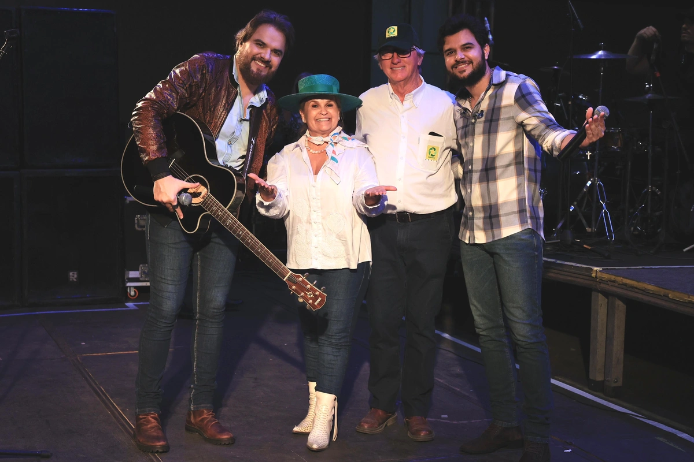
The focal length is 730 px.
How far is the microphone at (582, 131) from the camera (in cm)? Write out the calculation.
Edges: (606, 107), (558, 158)
True size across the view ≈ 26.8 cm
Size in the image = √((606 - 558)² + (158 - 107)²) = 70 px
Distance = focal length · true size / size in the image = 730 · 26.8 / 70 = 279.5 cm
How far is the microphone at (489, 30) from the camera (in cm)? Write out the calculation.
Edges: (485, 17), (492, 45)
True size across the view ≈ 13.3 cm
Size in the image = √((492 - 485)² + (45 - 17)²) = 29 px
Distance = focal length · true size / size in the image = 730 · 13.3 / 29 = 334.8 cm
